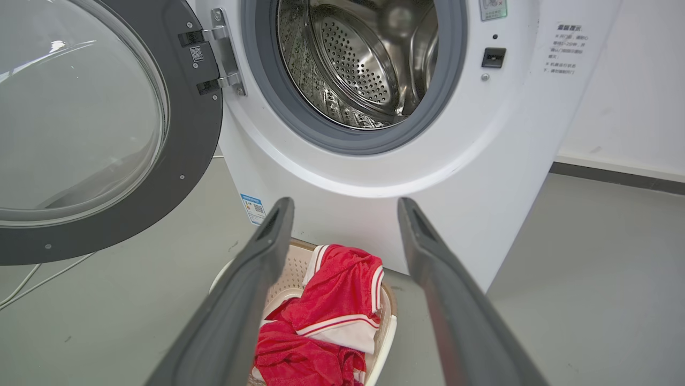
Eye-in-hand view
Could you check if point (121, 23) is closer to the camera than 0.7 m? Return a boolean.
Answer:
true
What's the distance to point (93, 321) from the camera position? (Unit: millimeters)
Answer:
It's 603 mm away.
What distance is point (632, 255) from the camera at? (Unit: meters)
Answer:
About 0.616 m from the camera.
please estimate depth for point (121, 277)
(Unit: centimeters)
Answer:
It's roughly 69.9 cm from the lens.
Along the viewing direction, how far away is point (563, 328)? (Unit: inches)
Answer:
I'd say 20.1 in.
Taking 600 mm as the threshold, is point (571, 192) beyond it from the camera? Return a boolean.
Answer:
true
